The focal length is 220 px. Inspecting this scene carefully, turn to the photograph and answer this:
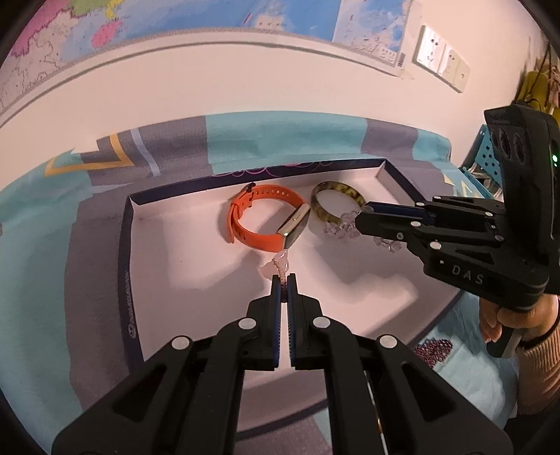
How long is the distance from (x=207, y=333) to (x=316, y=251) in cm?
10.8

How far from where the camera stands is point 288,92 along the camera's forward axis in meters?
0.247

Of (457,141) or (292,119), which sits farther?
(457,141)

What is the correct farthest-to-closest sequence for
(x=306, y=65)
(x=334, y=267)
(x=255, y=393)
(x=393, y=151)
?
(x=393, y=151), (x=306, y=65), (x=334, y=267), (x=255, y=393)

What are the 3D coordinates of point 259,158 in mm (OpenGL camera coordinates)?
(-29, 91, -279)

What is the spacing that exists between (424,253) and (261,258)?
0.382ft

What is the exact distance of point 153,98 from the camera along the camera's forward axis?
0.183m

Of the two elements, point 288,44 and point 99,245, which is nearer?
point 99,245

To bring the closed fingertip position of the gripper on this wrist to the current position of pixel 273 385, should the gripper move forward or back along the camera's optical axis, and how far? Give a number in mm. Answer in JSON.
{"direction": "back", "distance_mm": 23}

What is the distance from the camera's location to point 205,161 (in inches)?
10.08

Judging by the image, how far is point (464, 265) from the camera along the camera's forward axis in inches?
3.07

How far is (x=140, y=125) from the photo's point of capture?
0.198 meters

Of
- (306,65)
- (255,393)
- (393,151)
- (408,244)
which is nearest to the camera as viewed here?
(255,393)

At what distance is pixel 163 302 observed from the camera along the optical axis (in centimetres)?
12.9

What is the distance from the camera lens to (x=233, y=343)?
0.067 meters

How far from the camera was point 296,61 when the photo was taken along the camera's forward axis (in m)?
0.215

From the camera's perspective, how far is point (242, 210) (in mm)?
191

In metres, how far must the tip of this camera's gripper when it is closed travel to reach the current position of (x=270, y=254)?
0.041

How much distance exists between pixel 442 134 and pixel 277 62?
511mm

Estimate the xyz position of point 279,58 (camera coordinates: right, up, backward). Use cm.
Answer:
(-0.3, 20.5, -20.6)

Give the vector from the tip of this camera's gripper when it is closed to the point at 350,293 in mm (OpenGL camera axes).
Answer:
(55, -19, -28)

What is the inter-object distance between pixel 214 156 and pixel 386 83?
30.8 centimetres

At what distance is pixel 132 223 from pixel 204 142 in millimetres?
133

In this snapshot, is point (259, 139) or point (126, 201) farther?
point (259, 139)

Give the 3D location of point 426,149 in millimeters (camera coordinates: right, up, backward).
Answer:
(355, 186, -415)

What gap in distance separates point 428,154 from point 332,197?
1.313 feet

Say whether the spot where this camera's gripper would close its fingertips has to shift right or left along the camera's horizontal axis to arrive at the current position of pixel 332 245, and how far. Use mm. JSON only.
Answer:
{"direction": "right", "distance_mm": 45}
